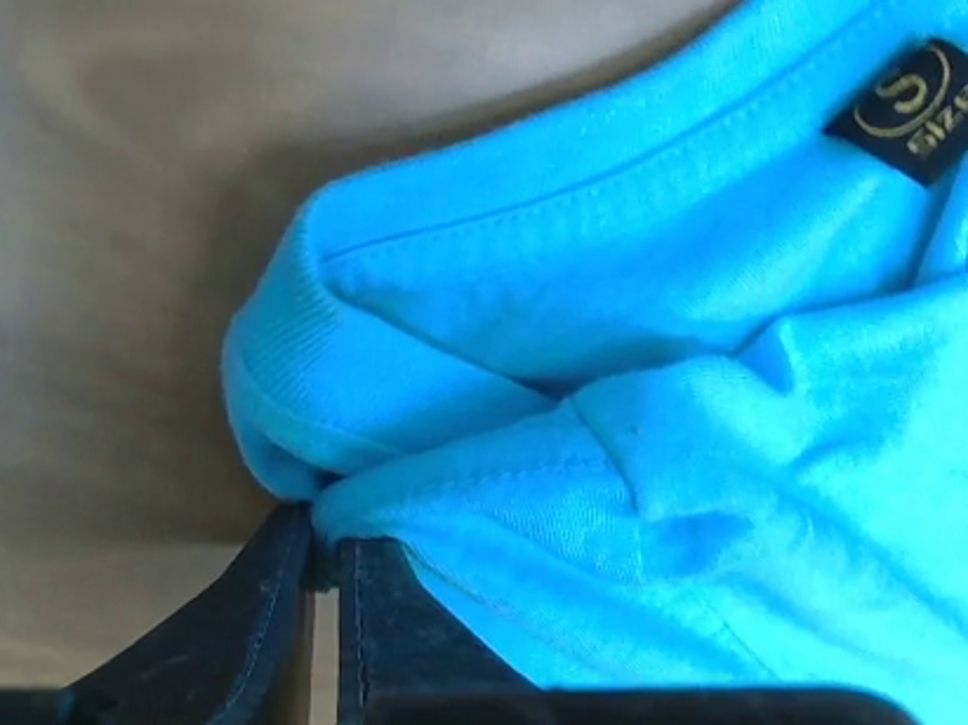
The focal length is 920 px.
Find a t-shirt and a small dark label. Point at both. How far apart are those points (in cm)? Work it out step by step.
T-shirt: pixel (707, 398), depth: about 14.1 cm
Small dark label: pixel (929, 109), depth: about 13.1 cm
Offset in the image plane: about 5.0 cm
Depth offset = 14.1 - 13.1 = 1.0 cm
Distance = sqrt(offset in the image plane^2 + depth offset^2) = sqrt(5.0^2 + 1.0^2) = 5.1 cm
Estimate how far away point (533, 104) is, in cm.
12.7
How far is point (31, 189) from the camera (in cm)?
11.9
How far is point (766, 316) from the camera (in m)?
0.14
